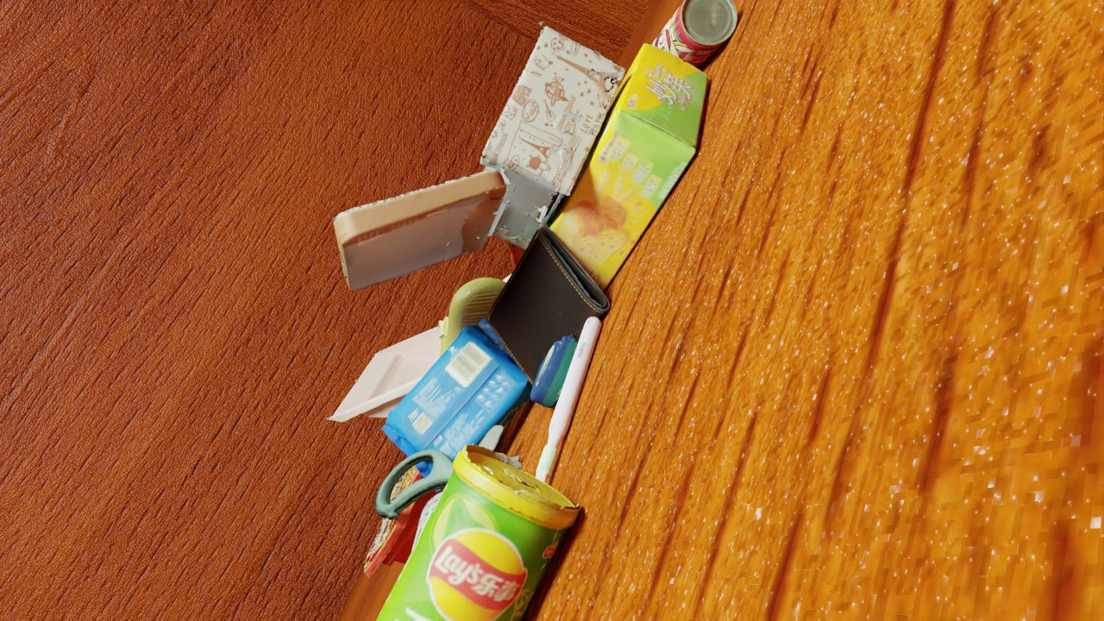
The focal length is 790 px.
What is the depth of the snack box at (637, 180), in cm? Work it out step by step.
Opposite edges: (687, 63), (585, 268)
Real size ≈ 20.5 cm
Size in the image = √((687 − 585)² + (268 − 63)²) = 229 px
Depth = focal length × real size ÷ size in the image = 790 × 20.5 ÷ 229 = 70.7 cm
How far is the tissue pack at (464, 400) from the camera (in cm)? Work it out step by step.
Opposite edges: (503, 350), (407, 456)
Real size ≈ 14.0 cm
Size in the image = √((503 − 407)² + (456 − 350)²) = 143 px
Depth = focal length × real size ÷ size in the image = 790 × 14.0 ÷ 143 = 77.3 cm
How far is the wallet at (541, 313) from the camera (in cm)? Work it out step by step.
Opposite edges: (502, 343), (584, 268)
Real size ≈ 9.5 cm
Size in the image = √((584 − 502)² + (343 − 268)²) = 111 px
Depth = focal length × real size ÷ size in the image = 790 × 9.5 ÷ 111 = 67.6 cm
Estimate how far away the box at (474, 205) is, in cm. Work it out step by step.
Opposite edges: (352, 290), (608, 58)
Real size ≈ 29.5 cm
Size in the image = √((608 − 352)² + (290 − 58)²) = 345 px
Depth = focal length × real size ÷ size in the image = 790 × 29.5 ÷ 345 = 67.6 cm
